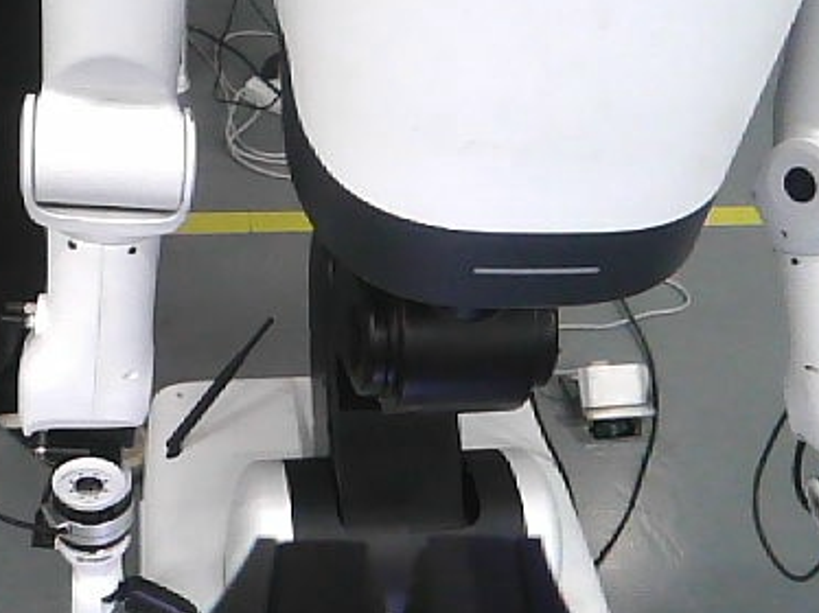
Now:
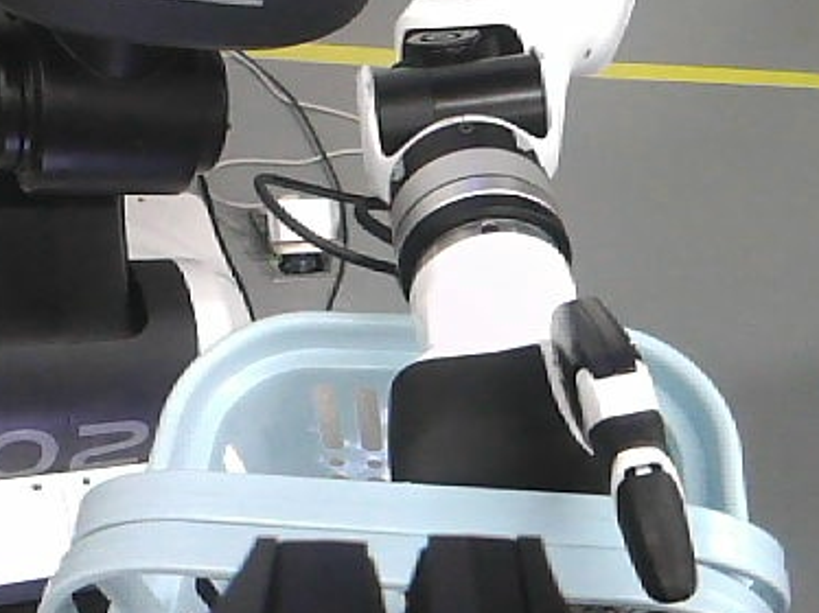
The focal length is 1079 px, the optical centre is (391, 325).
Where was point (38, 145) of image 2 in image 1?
[399, 377]
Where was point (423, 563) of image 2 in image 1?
on the gripper
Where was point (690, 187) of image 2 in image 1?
out of view
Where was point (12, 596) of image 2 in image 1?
out of view
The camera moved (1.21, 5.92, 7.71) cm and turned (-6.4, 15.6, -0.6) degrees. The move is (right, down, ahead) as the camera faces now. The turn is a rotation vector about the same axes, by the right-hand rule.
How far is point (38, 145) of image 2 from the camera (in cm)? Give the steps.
Same point in image 1: (399, 377)
Lens distortion: small
Corrected for the turn = (399, 377) rotated by (6.4, -15.6, 0.6) degrees = (98, 254)
Shift in y = 254 - 145 = 109 px
Pixels from centre = 254 - 325 = -71 px
Depth = (focal length * move down - pixels from centre * move ahead) / shift = (1079 * 5.92 - (-71) * 7.71) / 109 = (6387.68 - (-547.41)) / 109 = 6935.09 / 109 = 63.6 cm
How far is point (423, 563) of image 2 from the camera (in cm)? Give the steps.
Same point in image 1: it moves with the camera, so can't triangulate
Depth ≈ 11.3 cm
